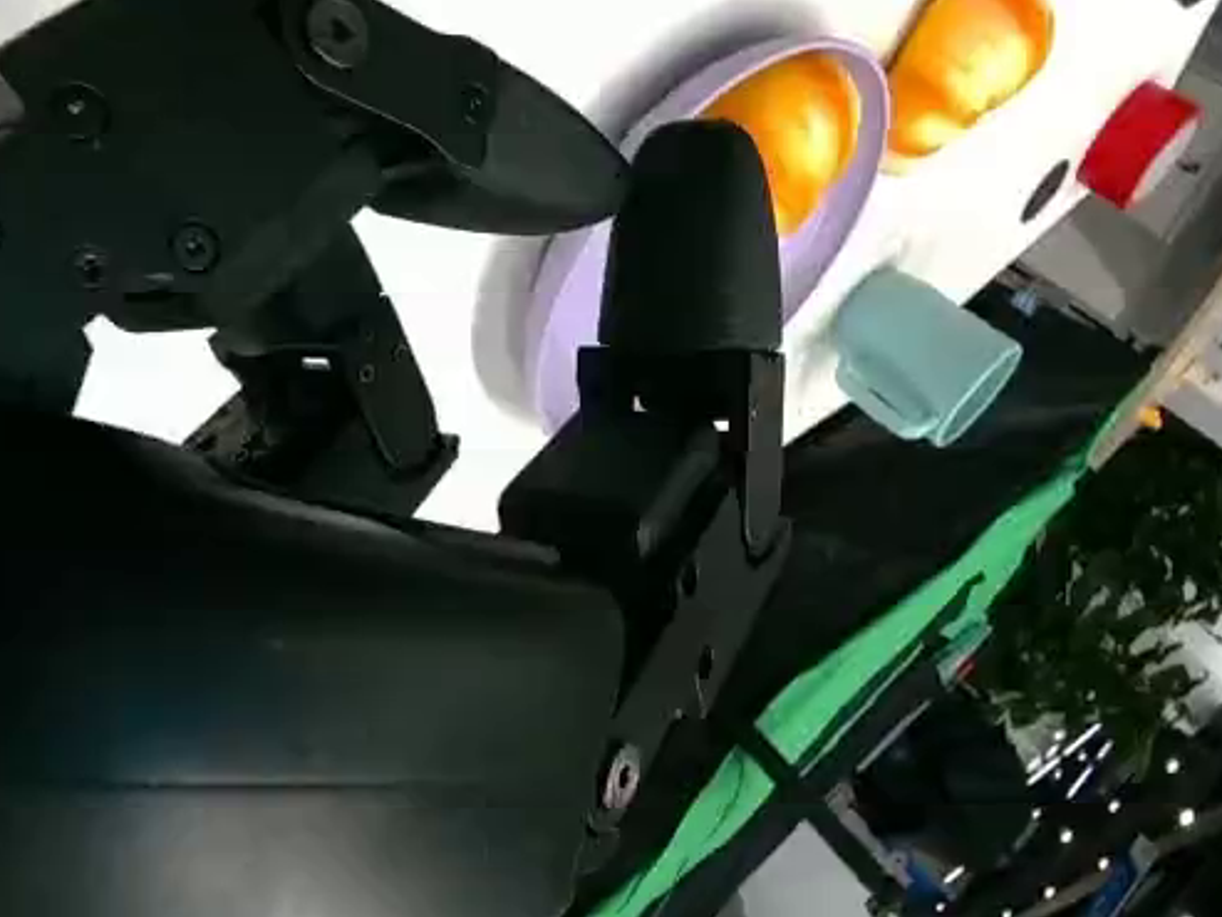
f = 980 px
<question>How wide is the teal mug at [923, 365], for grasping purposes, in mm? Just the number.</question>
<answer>82</answer>
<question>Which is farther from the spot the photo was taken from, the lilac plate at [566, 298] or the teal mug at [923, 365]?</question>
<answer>teal mug</answer>
